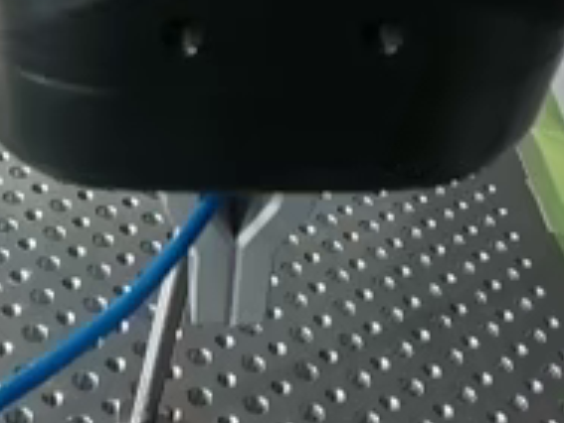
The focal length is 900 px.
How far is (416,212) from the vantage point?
44.2cm

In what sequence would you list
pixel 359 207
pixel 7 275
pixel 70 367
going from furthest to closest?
pixel 359 207, pixel 7 275, pixel 70 367

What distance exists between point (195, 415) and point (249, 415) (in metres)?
0.019

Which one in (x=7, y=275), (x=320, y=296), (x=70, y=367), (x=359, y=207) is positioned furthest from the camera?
(x=359, y=207)

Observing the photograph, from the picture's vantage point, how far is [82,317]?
326 millimetres

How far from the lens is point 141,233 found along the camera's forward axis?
376mm

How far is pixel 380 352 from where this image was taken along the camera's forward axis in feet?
1.159

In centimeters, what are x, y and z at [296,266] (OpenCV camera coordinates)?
(0.6, 2.3, 38.6)

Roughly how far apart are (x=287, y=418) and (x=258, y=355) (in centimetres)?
3.1

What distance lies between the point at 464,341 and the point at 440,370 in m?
0.027

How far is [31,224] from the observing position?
1.188ft

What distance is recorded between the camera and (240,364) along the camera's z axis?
12.93 inches

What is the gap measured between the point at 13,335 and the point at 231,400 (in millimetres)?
80

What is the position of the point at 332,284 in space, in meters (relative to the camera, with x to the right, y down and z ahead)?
(0.021, 0.030, 0.381)

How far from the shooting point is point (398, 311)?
37.8cm

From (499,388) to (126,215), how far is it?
16.4 centimetres

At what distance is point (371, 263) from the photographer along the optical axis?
1.311 feet

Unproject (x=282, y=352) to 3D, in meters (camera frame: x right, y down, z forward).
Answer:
(0.000, 0.053, 0.342)

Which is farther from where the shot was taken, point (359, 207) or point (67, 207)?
point (359, 207)

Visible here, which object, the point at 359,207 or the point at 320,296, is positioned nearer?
the point at 320,296

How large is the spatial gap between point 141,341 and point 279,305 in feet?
0.205

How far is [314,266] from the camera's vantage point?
15.27 inches

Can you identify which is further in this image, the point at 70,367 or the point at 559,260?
the point at 559,260
